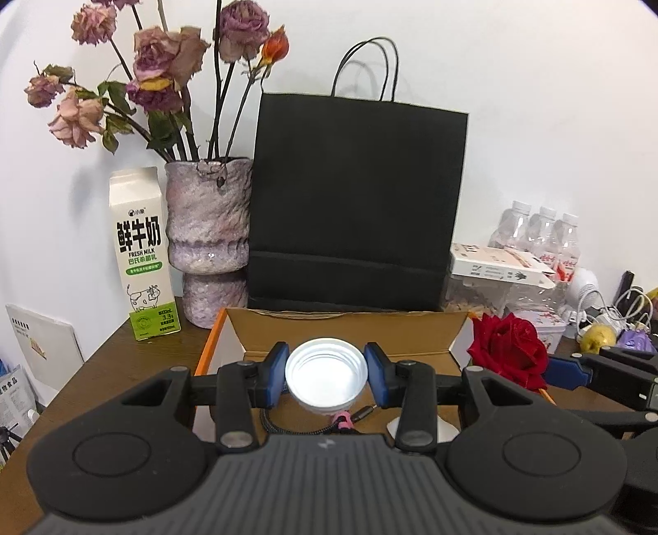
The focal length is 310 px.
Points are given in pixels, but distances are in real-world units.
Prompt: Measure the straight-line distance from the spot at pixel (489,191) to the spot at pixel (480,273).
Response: 18.1 centimeters

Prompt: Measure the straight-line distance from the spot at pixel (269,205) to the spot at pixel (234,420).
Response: 32.1 centimeters

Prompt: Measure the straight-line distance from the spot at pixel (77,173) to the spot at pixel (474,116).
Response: 75.0 centimeters

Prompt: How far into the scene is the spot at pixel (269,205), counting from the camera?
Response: 36.1 centimeters

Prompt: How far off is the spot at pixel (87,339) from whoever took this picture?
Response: 60.9 centimeters

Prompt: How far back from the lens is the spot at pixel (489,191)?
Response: 44.2 centimeters

